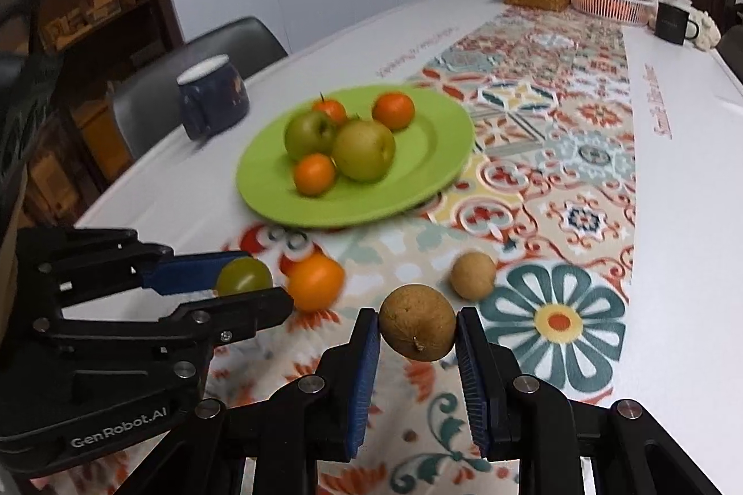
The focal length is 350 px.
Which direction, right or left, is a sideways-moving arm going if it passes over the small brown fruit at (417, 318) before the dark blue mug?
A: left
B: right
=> A
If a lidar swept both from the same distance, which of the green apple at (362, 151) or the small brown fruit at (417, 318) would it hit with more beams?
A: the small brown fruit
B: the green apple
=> B
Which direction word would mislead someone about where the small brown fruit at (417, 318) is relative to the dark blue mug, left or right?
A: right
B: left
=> B
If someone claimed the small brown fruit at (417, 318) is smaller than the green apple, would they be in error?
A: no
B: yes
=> A
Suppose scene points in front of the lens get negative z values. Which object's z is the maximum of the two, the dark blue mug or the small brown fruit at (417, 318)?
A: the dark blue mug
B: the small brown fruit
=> B
